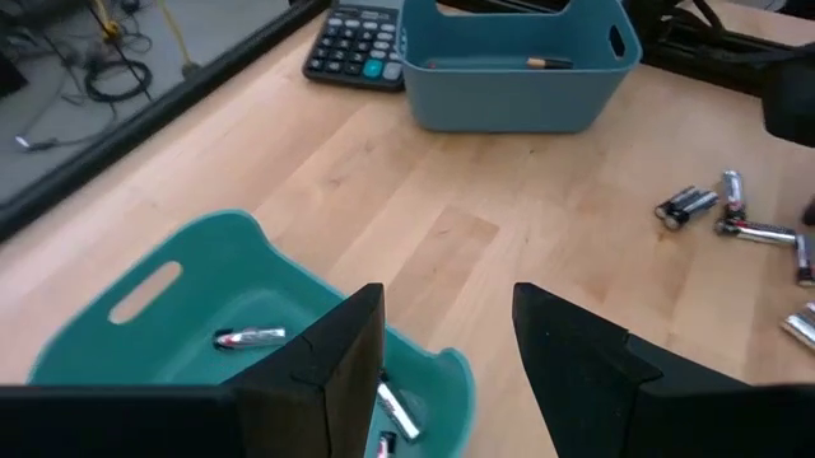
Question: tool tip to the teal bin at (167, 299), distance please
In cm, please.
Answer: 22.3cm in a straight line.

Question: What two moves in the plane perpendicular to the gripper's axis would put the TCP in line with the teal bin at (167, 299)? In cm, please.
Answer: Move the gripper 16.4cm left and 7.3cm down.

